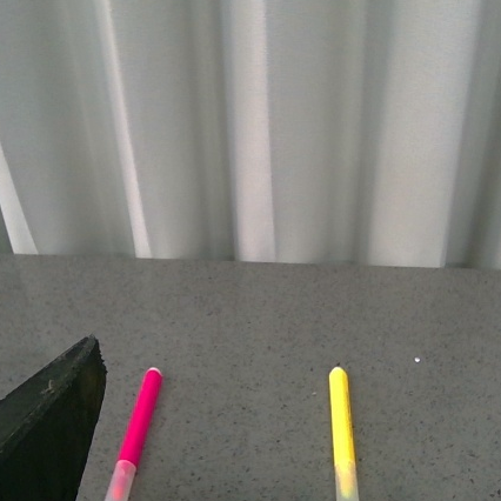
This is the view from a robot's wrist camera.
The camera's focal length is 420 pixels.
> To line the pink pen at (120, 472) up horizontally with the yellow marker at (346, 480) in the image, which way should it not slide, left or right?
left
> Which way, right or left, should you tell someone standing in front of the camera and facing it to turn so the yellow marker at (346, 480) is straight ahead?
left
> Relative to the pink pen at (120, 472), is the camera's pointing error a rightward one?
yes
